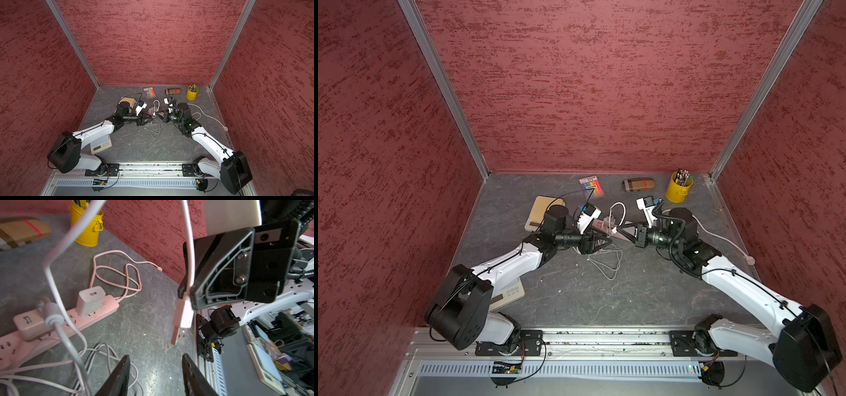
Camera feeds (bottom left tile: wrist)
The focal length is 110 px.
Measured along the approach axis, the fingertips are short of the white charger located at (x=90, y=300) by 0.127 m.
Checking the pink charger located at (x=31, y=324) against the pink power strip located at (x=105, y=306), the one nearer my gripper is the pink charger.
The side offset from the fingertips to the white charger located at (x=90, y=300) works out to 0.128 m to the left.
